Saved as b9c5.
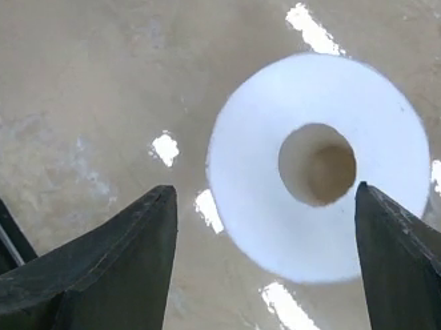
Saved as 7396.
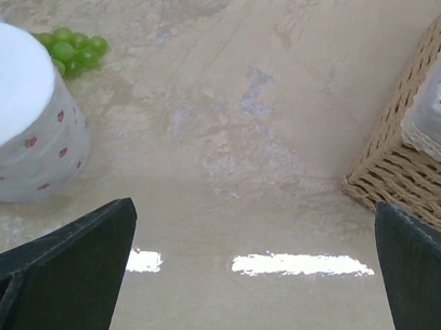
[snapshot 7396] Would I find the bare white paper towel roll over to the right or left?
Left
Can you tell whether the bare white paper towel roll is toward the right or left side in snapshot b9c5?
Right
